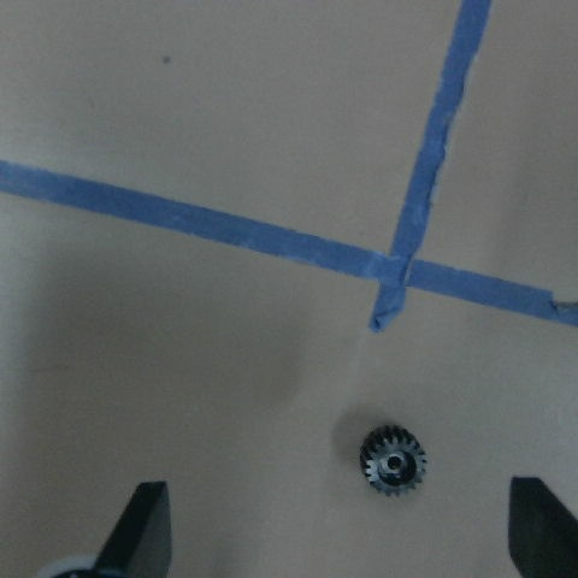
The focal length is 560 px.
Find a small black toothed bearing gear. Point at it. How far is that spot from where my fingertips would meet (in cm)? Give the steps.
Where the fingertips would meet: pixel (335, 491), depth ≈ 16.0 cm
Small black toothed bearing gear: pixel (391, 456), depth ≈ 19.4 cm
Ahead = object depth - fingertip depth = 19.4 - 16.0 = 3.4 cm
Right of the fingertips ≈ 2.2 cm
Down from the fingertips ≈ 0.0 cm
Straight-line distance = √(ahead² + right² + down²) = √(3.4² + 2.2² + 0.0²) = 4.0 cm
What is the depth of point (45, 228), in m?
0.187
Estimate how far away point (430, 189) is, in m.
0.190
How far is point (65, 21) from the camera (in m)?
0.179
